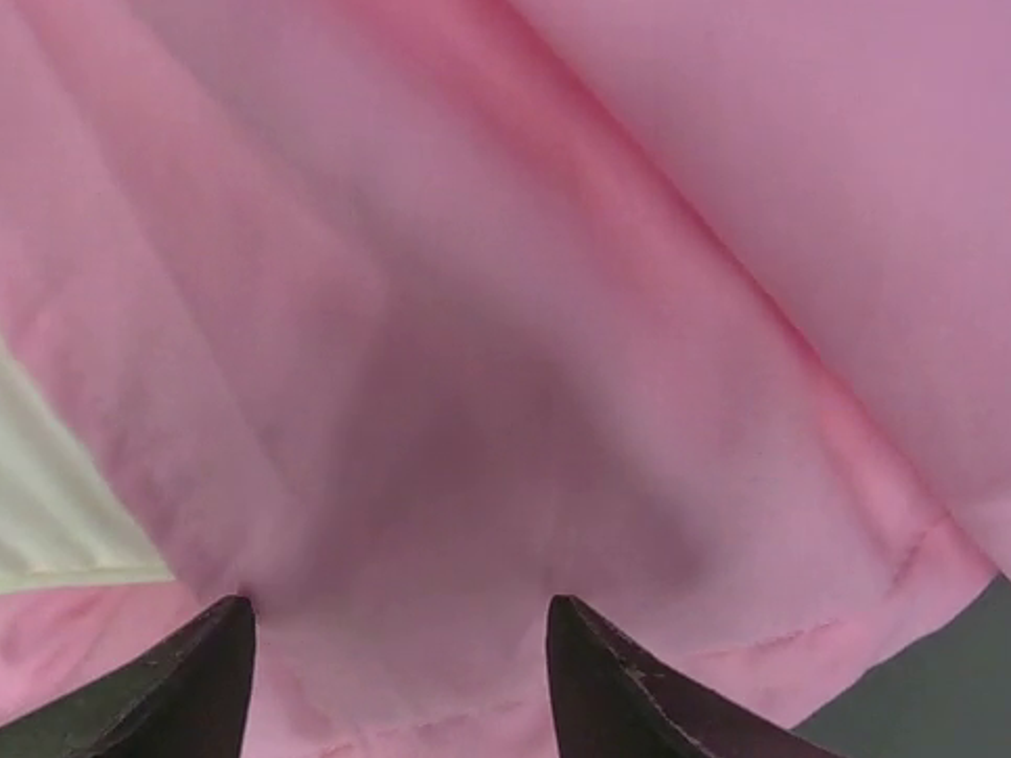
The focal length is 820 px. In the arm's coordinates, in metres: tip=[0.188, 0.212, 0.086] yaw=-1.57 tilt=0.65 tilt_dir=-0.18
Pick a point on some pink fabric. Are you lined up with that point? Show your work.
Pink fabric: pixel (444, 310)
Where the gripper would land if it went straight down: (382, 570)
Error right in the image ≈ 0.011 m
Error up in the image ≈ 0.053 m
Image right, in the arm's axes = (cos(yaw), sin(yaw)) = (cos(-1.57), sin(-1.57)) = (0.001, -1.000)
Image up, in the arm's axes = (-sin(yaw), cos(yaw)) = (1.000, 0.001)
Move = error right · image right + error up · image up = 0.011 · (0.001, -1.000) + 0.053 · (1.000, 0.001) = (0.053, -0.011) m
Target = tip + move = (0.188, 0.212) + (0.053, -0.011) = (0.241, 0.201) m
Length of the move = √(0.053² + (-0.011)²) = 0.054 m
Lined up (within 0.02 m)? 0.054 ≥ 0.02, so no
